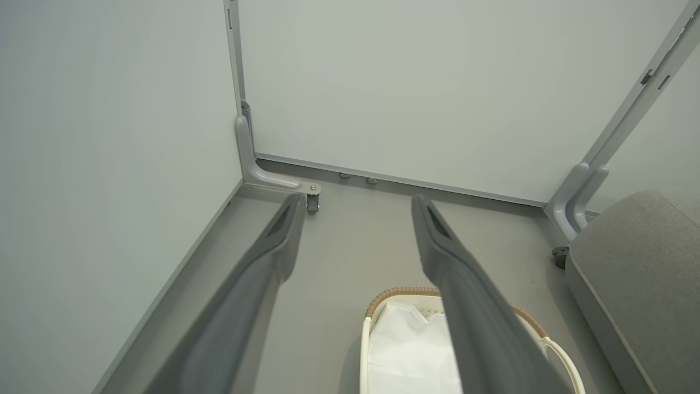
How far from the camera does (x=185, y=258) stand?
1.747ft

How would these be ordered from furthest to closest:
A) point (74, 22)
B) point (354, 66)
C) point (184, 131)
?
point (354, 66) → point (184, 131) → point (74, 22)

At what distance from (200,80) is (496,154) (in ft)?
2.553

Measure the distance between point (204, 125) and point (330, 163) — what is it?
41.1 cm

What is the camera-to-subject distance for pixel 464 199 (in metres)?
0.963

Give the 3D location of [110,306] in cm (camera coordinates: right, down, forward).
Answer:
(-34.0, 14.0, 35.4)

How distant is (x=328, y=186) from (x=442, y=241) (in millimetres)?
851

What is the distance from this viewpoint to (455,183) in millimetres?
861

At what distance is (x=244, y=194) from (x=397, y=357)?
64.1 cm

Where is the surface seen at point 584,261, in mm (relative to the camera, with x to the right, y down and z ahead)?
(533, 126, 587)

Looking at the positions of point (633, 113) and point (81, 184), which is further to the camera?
point (633, 113)

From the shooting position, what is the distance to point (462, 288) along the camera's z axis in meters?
0.074

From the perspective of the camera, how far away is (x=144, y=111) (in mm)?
368

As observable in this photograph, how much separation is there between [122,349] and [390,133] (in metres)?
0.752

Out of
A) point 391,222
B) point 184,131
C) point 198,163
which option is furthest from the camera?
point 391,222

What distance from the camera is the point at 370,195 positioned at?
91.9cm

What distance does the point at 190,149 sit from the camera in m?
0.494

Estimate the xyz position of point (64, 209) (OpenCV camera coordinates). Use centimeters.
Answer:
(-31.6, 0.3, 27.4)

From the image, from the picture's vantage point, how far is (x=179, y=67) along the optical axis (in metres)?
0.426

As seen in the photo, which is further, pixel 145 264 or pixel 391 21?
pixel 391 21

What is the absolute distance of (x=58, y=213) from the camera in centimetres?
26.8

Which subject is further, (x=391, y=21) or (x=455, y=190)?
(x=455, y=190)

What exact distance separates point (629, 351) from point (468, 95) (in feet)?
2.106
